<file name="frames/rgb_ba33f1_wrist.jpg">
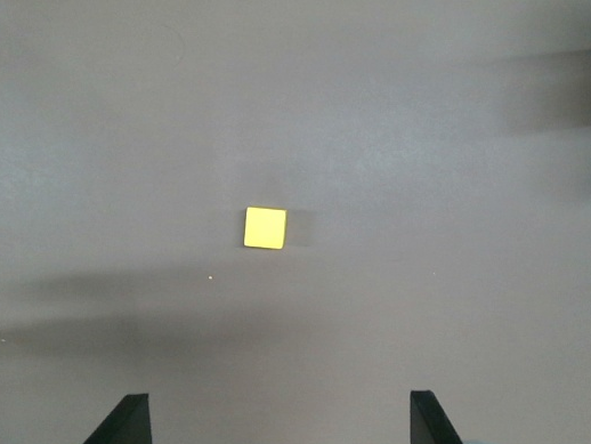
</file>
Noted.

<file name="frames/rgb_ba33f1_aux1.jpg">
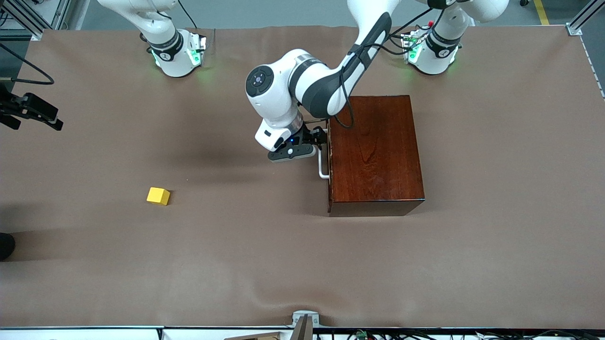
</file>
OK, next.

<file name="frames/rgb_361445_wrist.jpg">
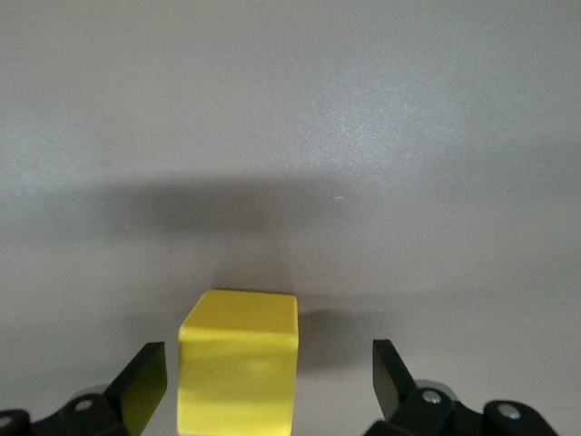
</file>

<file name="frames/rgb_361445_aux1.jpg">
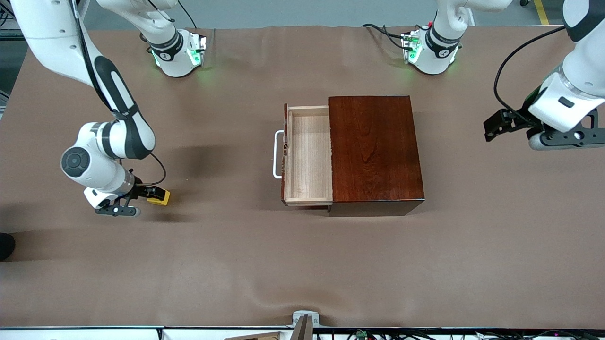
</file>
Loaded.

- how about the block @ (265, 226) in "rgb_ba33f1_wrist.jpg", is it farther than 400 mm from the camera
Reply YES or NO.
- YES.
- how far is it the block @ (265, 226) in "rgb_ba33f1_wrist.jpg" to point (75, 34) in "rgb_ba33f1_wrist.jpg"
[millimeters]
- Roughly 368 mm.
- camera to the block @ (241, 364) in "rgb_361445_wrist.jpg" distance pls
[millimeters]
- Roughly 135 mm.
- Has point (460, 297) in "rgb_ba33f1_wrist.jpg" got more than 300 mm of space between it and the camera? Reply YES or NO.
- YES.
